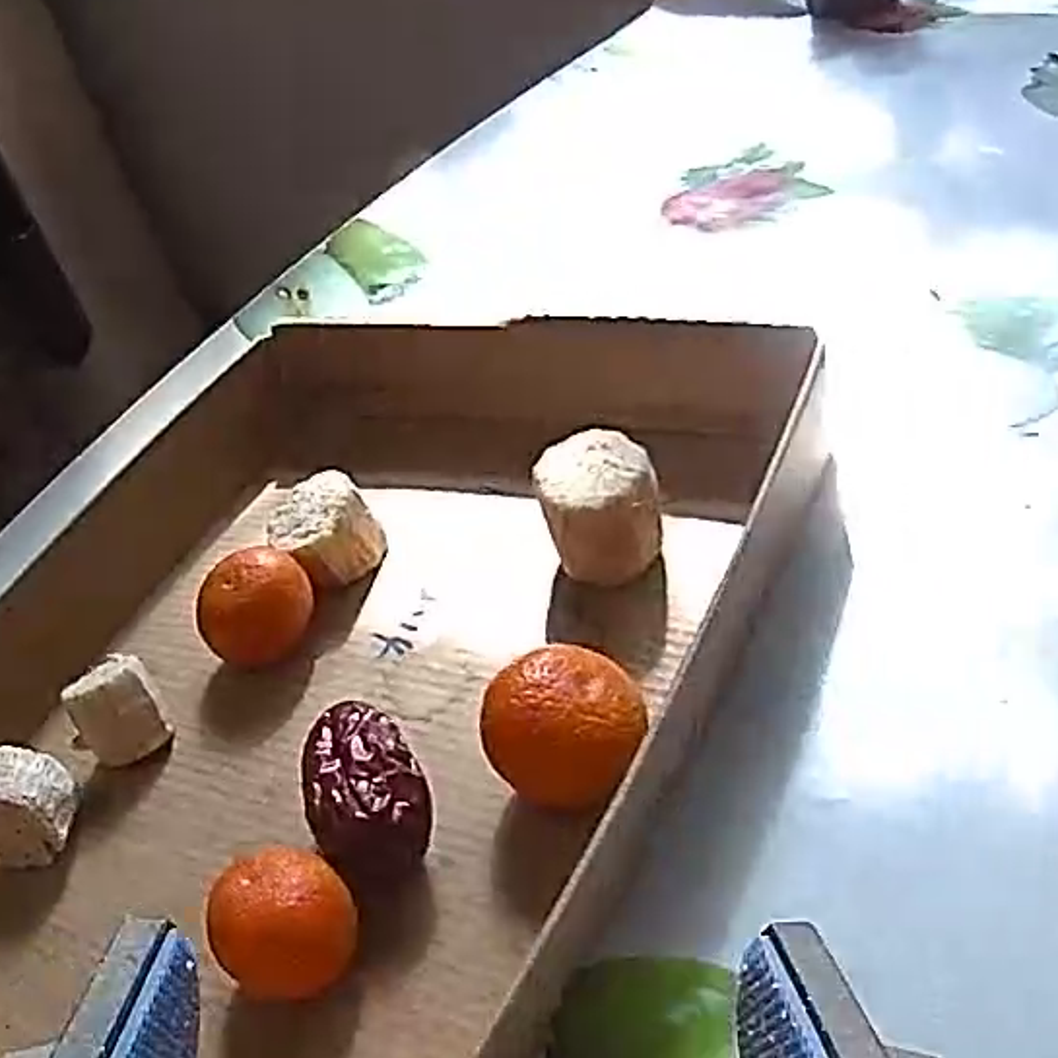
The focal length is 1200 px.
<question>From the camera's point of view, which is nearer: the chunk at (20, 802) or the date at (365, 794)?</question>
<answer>date</answer>
